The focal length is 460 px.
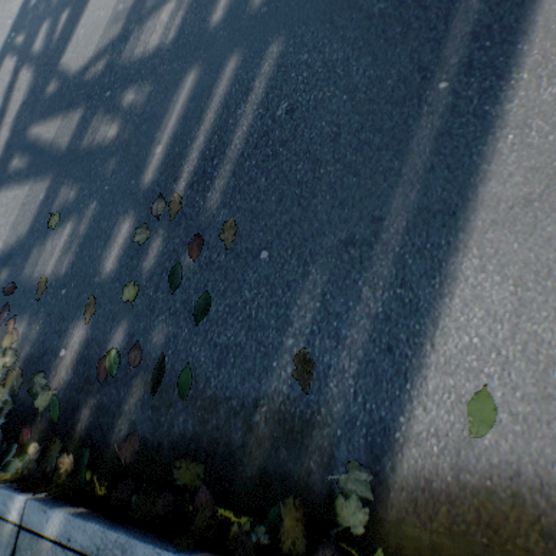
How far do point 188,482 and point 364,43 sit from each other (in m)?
2.49

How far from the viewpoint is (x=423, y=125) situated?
222 centimetres

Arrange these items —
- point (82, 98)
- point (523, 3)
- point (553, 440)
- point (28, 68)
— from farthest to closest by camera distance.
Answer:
point (28, 68), point (82, 98), point (523, 3), point (553, 440)

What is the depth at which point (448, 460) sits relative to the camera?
1.80 metres

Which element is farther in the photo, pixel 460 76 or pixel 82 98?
pixel 82 98

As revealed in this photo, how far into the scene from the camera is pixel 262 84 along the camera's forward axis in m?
2.82

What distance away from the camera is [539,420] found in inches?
67.3

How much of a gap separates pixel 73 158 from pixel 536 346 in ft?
11.3

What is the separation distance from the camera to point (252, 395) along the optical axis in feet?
7.40

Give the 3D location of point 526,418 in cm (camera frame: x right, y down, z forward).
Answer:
(87, 49, 173)

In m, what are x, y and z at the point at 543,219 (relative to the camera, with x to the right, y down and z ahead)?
(1.03, -0.24, 1.87)

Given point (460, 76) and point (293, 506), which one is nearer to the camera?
point (293, 506)

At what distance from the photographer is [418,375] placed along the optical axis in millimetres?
1931

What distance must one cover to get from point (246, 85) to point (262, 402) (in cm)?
195

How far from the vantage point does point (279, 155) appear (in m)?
2.59

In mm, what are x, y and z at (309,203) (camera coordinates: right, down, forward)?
(158, -399, 2406)

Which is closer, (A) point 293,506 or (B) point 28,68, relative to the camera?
(A) point 293,506

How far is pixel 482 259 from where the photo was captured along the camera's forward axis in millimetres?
1937

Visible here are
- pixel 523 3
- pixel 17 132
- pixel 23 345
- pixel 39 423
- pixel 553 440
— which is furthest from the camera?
pixel 17 132

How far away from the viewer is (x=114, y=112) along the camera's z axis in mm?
3527

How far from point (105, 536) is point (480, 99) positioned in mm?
2667

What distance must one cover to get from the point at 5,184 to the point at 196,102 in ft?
7.34

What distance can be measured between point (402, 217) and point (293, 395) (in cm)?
96
